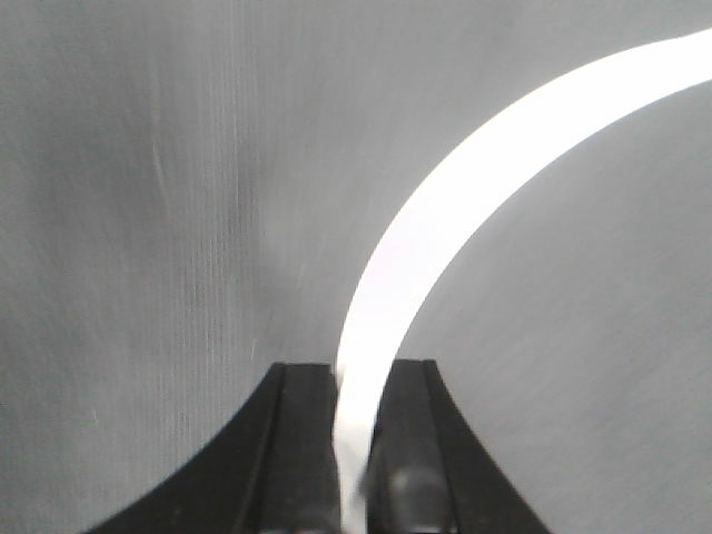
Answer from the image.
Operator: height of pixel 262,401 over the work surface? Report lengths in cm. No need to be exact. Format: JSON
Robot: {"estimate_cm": 14}
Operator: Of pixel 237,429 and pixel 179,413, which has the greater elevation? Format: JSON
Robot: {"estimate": "pixel 237,429"}
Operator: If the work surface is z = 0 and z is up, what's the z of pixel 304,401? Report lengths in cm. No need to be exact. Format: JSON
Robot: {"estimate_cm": 14}
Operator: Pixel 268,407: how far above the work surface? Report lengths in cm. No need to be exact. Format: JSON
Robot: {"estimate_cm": 15}
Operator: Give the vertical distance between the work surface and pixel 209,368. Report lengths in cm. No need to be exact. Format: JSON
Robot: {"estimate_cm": 0}
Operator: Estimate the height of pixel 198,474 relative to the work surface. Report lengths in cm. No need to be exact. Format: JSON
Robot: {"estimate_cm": 16}
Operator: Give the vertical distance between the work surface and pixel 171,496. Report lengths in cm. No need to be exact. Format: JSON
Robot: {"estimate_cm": 17}
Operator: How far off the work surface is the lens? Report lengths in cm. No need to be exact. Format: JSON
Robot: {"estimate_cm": 24}
